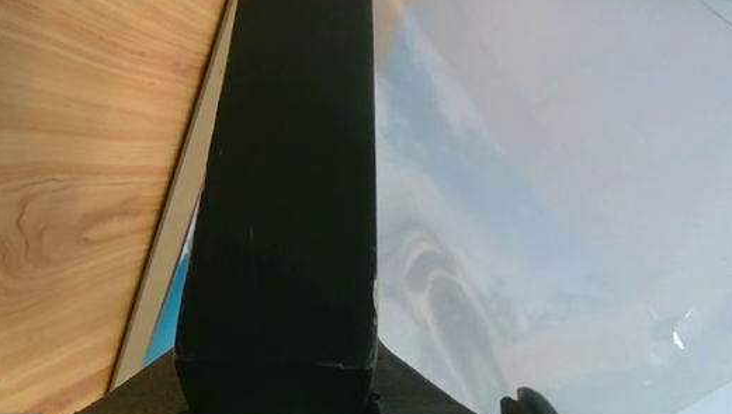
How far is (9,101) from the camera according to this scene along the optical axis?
188 millimetres

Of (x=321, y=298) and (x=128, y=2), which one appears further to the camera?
(x=128, y=2)

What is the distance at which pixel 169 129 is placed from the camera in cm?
29.8

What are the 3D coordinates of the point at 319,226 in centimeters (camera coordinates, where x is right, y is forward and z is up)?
(-0.6, 7.9, -0.3)

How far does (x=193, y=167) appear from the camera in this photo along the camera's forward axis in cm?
33.2

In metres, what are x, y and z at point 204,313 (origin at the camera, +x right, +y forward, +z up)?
(-0.019, 0.068, -0.012)

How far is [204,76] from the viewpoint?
0.316m

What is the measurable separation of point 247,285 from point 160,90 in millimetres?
231

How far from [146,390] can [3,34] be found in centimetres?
14.7

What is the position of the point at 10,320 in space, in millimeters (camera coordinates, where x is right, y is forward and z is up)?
(-141, 222, -45)

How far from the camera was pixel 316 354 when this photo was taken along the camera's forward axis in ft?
0.223

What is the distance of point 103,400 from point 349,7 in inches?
2.86

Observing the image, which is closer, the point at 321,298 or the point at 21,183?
the point at 321,298

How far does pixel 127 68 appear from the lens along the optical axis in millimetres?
246

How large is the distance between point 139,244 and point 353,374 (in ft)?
0.873

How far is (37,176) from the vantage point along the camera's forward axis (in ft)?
0.698

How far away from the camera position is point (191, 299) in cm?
6.8

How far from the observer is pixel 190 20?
0.932 ft

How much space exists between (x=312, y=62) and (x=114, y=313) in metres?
0.256

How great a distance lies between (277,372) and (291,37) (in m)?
0.055

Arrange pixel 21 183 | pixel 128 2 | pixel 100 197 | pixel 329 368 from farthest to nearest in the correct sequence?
pixel 100 197
pixel 128 2
pixel 21 183
pixel 329 368

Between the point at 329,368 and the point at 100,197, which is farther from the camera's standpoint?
the point at 100,197

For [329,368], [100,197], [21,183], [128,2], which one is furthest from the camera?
[100,197]
